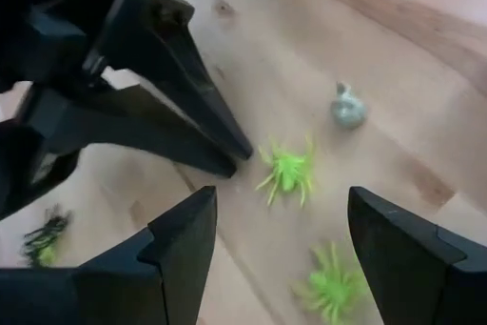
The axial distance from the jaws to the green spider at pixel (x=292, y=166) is 3 cm.
